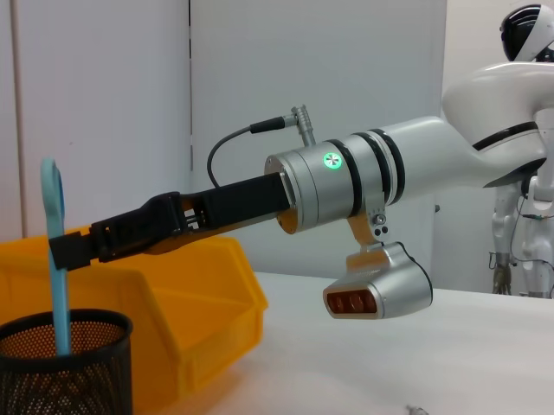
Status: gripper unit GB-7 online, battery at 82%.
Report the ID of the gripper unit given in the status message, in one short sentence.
The gripper unit is GB-7.
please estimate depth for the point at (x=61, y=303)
Approximately 32.2 centimetres.
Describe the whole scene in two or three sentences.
A silver and white robot arm with a black gripper reaches over a white surface toward a light blue object standing in a black mesh cup. A yellow-orange plastic bin sits behind the cup. Pale panels fill the background, and part of another robot with a black and white head is visible at the right.
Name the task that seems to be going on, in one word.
Grasping
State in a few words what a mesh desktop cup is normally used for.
Holding pens and stationery
